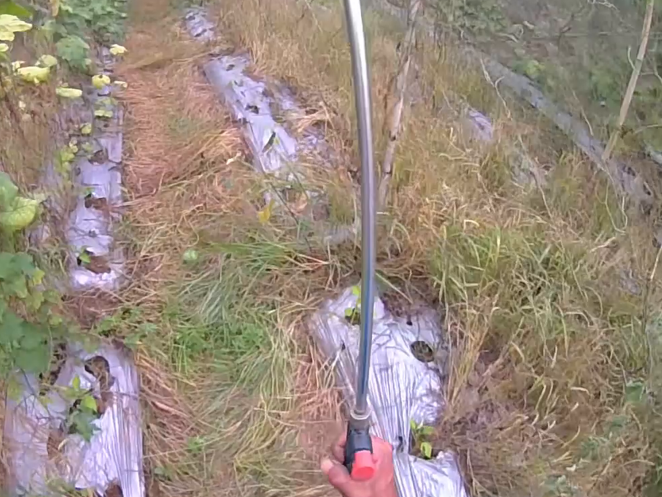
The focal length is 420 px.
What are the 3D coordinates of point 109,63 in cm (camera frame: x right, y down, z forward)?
(-213.8, -199.5, 353.3)

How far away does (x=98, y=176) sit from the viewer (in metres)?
2.209

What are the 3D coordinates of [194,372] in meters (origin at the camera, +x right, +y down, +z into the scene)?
(-0.521, 0.481, 1.488)

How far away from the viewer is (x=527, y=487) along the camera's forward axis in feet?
3.759

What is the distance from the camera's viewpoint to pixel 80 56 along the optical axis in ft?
7.330

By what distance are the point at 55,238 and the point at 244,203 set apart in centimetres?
90.2

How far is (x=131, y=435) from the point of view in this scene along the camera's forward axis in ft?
4.058

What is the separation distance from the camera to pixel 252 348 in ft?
5.142

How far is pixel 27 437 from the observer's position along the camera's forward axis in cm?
91.2

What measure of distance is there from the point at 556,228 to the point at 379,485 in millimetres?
1690

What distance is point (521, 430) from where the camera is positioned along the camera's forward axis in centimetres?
108.0

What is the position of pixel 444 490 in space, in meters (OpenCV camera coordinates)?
(0.435, 0.796, 1.211)

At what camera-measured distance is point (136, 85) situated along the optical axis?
3.182m

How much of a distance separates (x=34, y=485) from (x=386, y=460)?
985mm

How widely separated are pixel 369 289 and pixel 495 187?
198.3 centimetres

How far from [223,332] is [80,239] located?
87.7 centimetres

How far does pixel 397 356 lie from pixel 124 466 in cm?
107.9

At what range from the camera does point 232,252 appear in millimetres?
1807
